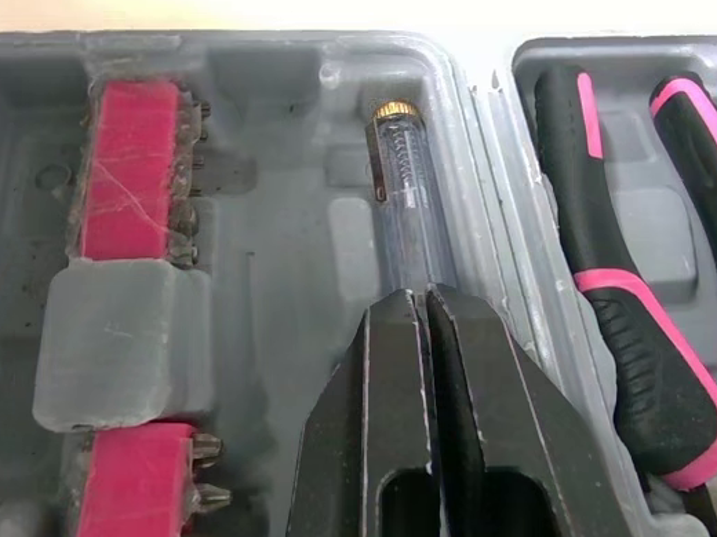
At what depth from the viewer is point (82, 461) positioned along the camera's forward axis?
91mm

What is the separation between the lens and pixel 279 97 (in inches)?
5.19

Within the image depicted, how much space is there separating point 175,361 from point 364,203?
5.4 cm

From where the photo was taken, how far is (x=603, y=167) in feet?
0.399

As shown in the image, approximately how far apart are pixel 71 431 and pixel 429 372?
0.206 ft

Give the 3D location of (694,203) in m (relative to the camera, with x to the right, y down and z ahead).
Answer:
(0.081, -0.016, 0.128)

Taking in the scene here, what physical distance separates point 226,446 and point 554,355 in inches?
2.51

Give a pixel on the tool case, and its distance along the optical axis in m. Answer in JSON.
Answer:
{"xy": [277, 240], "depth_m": 0.118}

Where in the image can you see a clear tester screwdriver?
[410,197]

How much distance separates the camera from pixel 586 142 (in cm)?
12.2

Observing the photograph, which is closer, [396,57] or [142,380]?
[142,380]

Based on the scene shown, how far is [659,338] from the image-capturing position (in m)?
0.103

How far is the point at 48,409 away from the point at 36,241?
40mm

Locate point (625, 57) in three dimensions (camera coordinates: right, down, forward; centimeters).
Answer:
(6.6, -5.3, 13.3)

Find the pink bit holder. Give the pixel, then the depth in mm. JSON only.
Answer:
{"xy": [142, 150], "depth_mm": 114}

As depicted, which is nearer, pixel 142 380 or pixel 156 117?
pixel 142 380

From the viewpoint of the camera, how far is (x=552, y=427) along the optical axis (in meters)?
0.061

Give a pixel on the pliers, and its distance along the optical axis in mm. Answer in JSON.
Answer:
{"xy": [615, 302], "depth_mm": 106}

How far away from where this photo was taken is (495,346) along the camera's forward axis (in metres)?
0.071

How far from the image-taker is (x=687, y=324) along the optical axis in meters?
0.117
